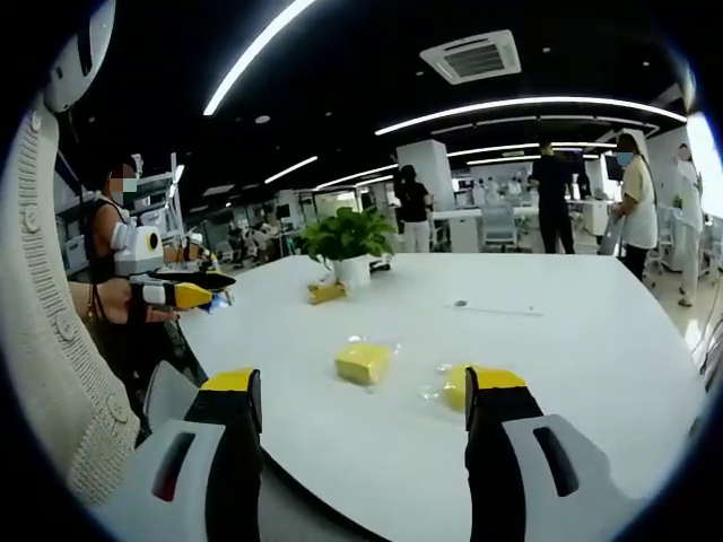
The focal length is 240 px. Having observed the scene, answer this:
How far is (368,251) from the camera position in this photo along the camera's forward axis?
894 mm

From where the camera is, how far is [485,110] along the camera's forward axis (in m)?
3.514

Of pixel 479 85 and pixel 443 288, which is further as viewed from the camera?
pixel 479 85

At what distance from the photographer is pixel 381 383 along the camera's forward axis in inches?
16.05

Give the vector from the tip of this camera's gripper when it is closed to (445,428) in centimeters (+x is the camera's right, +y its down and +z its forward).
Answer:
(10.9, 18.1, 14.7)

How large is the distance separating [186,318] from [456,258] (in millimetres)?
1362

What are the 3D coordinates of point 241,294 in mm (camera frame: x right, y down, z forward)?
(-661, 147, 1165)

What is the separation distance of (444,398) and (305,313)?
566 millimetres

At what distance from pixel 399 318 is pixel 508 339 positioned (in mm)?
304

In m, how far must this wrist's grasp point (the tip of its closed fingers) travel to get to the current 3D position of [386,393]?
0.303

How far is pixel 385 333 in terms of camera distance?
58.4cm

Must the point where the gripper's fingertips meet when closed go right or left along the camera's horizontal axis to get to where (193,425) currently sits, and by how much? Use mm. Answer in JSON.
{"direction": "left", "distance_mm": 72}

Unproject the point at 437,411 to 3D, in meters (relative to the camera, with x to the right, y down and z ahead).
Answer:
(0.117, 0.227, 0.311)

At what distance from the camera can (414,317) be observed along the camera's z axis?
636mm

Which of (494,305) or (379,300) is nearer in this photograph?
(494,305)

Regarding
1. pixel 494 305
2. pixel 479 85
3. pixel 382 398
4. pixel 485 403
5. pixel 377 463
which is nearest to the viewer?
pixel 485 403

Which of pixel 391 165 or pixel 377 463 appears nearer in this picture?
pixel 377 463

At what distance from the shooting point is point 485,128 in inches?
173.74

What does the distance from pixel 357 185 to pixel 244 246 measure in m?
3.264

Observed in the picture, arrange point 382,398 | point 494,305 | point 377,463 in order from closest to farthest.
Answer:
point 377,463
point 382,398
point 494,305

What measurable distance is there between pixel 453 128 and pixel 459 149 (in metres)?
1.063

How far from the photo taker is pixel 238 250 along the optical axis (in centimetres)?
556.3

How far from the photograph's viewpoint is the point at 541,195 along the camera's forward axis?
2045 mm

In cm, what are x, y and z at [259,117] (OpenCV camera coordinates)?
(-155.0, -222.1, 279.4)

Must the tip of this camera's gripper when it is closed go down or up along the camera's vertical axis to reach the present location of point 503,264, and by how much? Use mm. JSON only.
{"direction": "up", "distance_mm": 65}

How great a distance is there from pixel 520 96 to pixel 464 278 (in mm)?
3891

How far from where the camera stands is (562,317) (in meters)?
0.431
